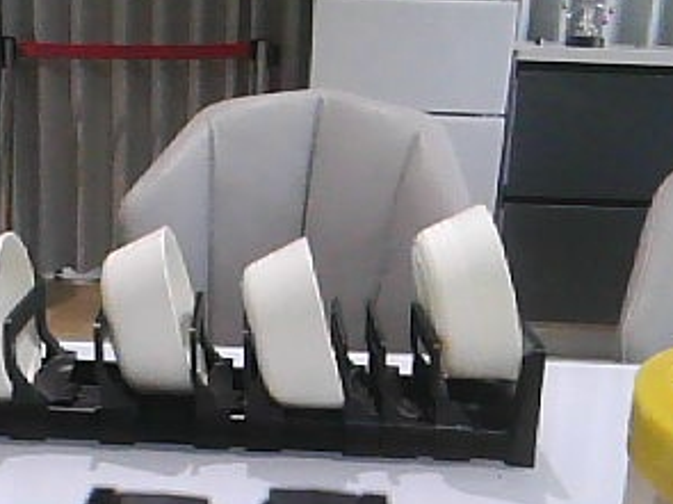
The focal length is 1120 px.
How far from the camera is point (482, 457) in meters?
0.72

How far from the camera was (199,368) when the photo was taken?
0.74 meters

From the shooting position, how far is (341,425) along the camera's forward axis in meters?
0.71

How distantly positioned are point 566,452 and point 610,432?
60 mm

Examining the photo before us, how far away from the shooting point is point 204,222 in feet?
5.21

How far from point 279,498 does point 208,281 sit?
1.49m

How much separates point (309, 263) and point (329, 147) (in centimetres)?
90.9

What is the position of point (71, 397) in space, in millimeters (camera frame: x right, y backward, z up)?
(-178, -739, -98)

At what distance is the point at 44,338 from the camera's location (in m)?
0.79

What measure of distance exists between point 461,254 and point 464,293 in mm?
26

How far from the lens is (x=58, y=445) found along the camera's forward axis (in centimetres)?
69.9

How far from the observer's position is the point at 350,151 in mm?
1605

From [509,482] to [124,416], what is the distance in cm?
24.5

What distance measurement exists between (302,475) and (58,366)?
0.21 metres

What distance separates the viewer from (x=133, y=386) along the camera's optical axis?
28.47 inches

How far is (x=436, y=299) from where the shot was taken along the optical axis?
2.404ft

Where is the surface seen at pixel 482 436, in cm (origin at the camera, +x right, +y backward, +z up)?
(9.3, -71.8, -11.8)

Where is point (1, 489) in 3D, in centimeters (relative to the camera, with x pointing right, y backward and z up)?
(-19.5, -63.3, -13.8)
